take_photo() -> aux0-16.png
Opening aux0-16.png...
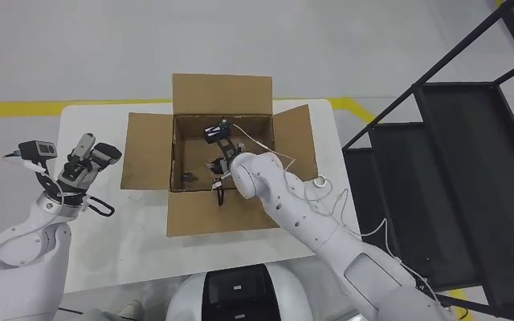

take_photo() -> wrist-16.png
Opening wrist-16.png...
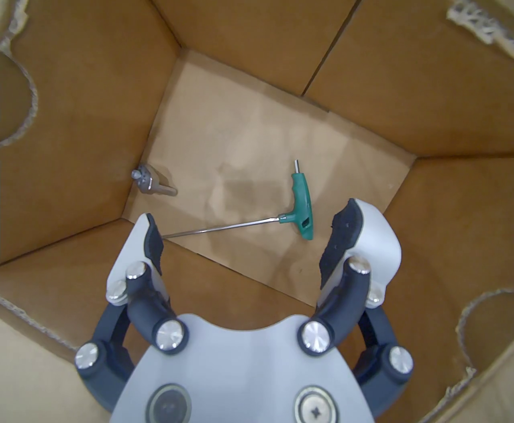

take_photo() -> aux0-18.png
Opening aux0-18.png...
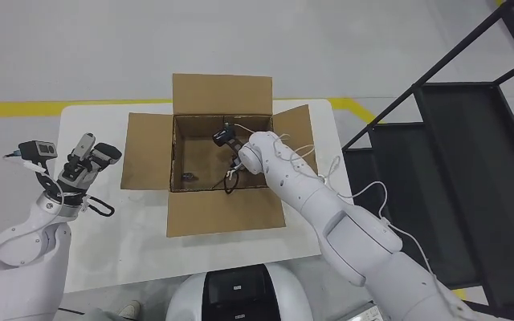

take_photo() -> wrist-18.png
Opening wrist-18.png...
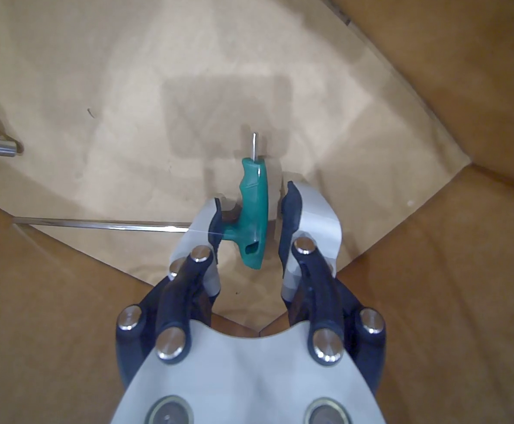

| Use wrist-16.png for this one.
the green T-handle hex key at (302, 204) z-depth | 212 mm |
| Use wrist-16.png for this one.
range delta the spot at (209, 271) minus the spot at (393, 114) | 68 mm |
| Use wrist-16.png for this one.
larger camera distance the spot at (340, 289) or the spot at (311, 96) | the spot at (311, 96) |
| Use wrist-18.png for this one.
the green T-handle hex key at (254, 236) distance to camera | 117 mm |
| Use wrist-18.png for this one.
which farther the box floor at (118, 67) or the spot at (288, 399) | the box floor at (118, 67) |
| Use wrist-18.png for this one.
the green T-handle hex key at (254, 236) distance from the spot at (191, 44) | 102 mm |
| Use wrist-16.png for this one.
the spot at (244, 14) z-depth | 127 mm |
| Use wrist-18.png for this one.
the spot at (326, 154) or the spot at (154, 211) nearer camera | the spot at (326, 154) |
